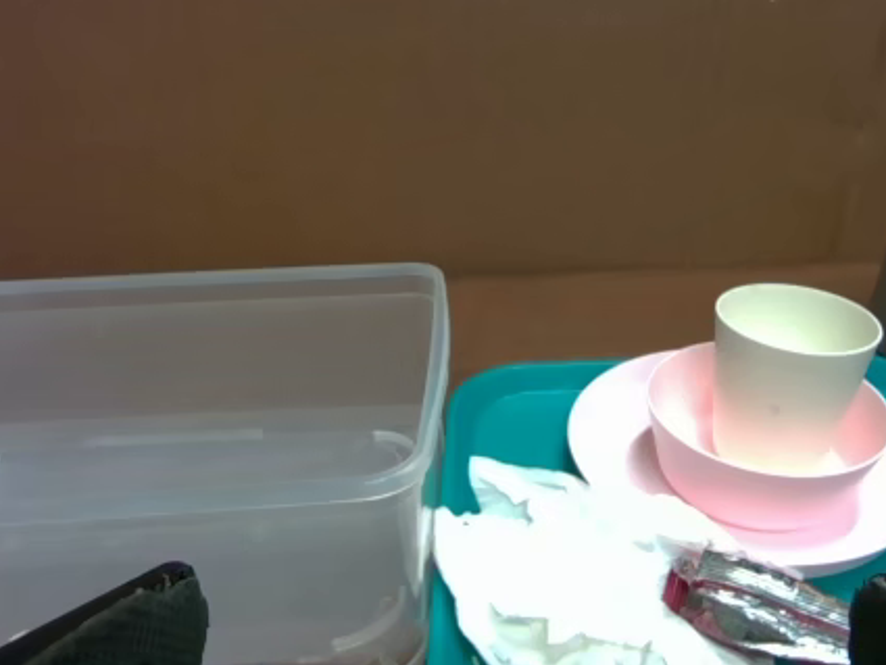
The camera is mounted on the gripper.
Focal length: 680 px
If the gripper moved a little to the left in this view, would it get closer to the white cup at pixel (795, 332)?
=> no
If this photo were rotated 180 degrees, would the white cup at pixel (795, 332) end up right of centre?
=> no
